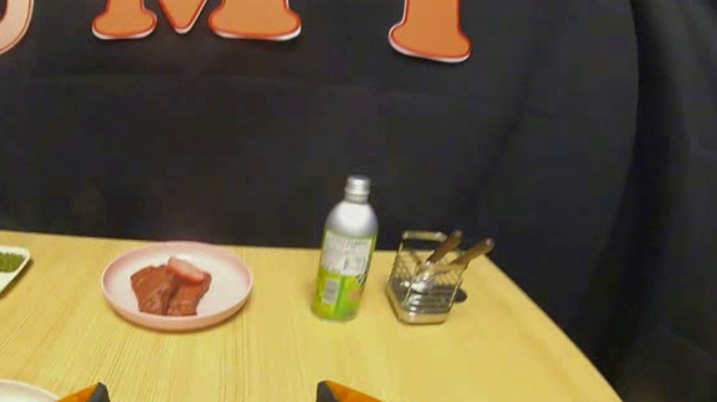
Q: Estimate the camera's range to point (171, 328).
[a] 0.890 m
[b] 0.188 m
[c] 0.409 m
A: c
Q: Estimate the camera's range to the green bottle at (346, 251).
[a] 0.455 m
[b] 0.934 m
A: a
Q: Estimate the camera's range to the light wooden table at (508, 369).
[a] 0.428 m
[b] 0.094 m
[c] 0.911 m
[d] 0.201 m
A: a
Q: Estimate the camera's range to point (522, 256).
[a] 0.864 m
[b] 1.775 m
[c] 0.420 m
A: a
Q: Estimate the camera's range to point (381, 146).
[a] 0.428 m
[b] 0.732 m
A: b
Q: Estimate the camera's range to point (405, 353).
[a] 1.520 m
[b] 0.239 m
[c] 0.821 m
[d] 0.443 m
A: d
